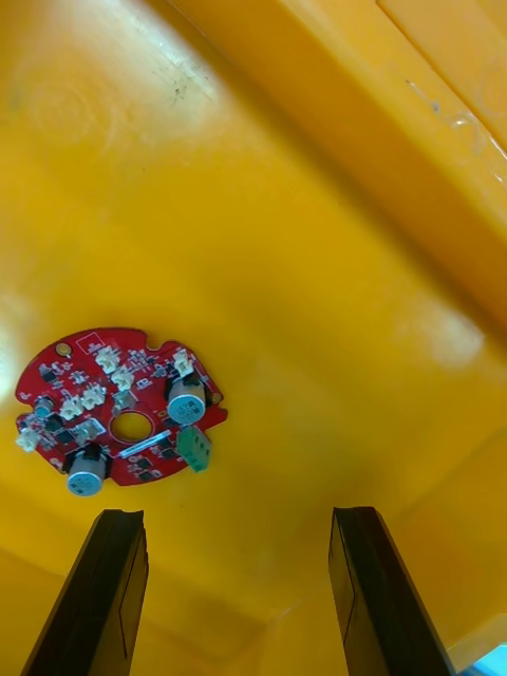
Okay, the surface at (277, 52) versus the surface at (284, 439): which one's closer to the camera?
The surface at (277, 52).
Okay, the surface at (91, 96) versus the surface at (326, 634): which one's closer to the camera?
The surface at (91, 96).
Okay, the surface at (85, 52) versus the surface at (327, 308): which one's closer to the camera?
The surface at (85, 52).
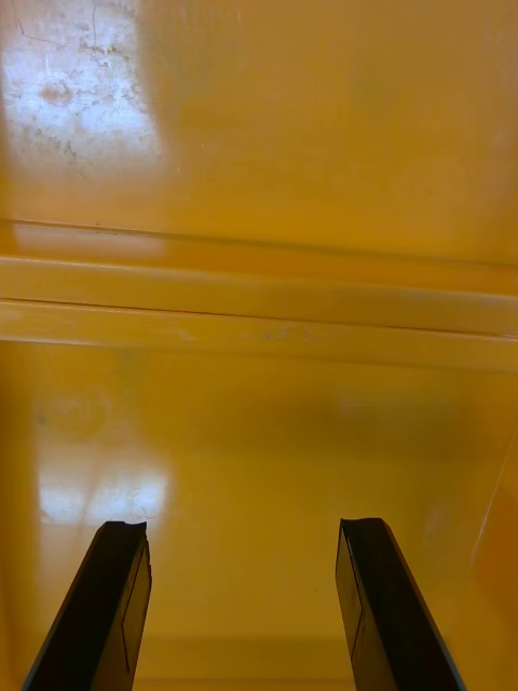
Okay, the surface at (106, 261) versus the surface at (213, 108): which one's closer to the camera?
The surface at (106, 261).
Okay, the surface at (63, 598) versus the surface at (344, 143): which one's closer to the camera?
The surface at (344, 143).
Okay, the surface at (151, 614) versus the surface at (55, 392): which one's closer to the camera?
The surface at (55, 392).
